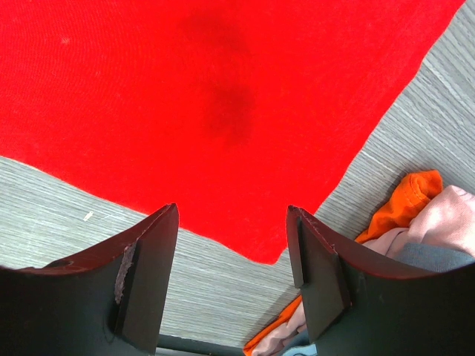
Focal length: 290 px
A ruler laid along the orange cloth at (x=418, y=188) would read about 2.8 in.
